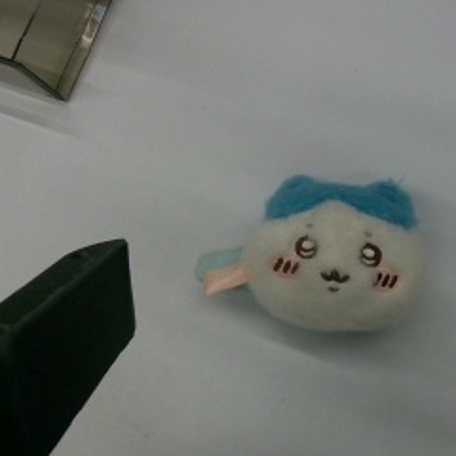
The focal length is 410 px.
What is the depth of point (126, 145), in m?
0.182
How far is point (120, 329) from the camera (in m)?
0.084
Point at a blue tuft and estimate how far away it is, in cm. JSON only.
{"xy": [380, 200], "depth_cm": 13.8}
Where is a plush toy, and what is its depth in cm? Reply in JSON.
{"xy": [327, 265], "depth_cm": 13.0}
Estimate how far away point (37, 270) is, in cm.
17.1
